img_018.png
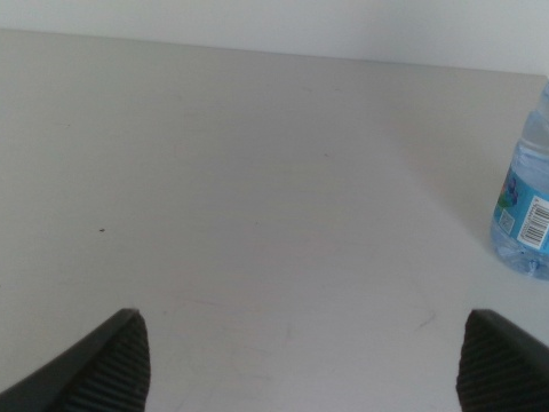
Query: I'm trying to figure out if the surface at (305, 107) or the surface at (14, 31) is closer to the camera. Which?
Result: The surface at (305, 107)
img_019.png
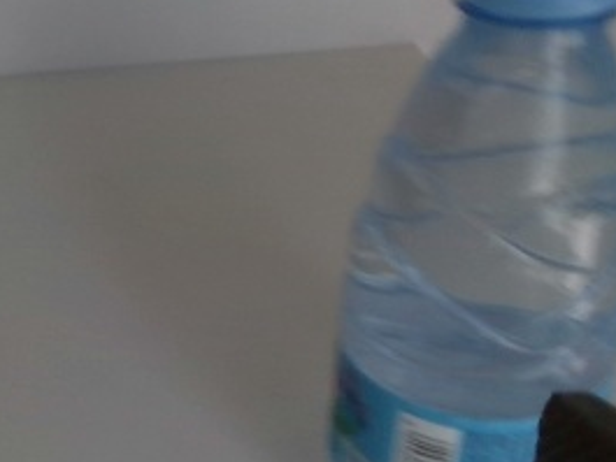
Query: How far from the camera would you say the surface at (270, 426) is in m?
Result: Approx. 0.337 m
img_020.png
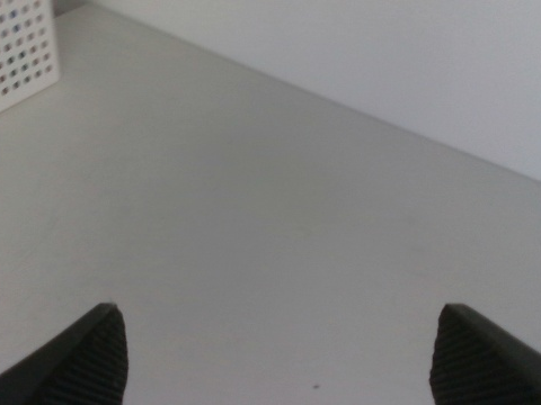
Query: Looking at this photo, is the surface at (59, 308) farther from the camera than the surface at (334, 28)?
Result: Nope
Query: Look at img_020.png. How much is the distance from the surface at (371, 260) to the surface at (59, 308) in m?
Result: Approx. 0.281 m
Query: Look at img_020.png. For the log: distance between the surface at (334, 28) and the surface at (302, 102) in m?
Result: Approx. 0.106 m
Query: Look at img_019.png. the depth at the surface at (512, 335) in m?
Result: Approx. 0.242 m
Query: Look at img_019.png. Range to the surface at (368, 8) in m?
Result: Approx. 0.563 m
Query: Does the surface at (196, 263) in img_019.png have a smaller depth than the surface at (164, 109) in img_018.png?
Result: Yep
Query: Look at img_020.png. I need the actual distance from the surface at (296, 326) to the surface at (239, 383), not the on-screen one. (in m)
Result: Approx. 0.068 m
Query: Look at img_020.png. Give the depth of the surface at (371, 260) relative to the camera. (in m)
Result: Approx. 0.481 m
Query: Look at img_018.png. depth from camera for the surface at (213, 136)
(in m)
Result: Approx. 0.460 m
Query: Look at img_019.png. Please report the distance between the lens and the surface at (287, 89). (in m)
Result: Approx. 0.542 m
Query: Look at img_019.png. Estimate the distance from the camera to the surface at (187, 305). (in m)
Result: Approx. 0.385 m
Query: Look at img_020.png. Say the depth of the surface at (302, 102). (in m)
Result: Approx. 0.664 m
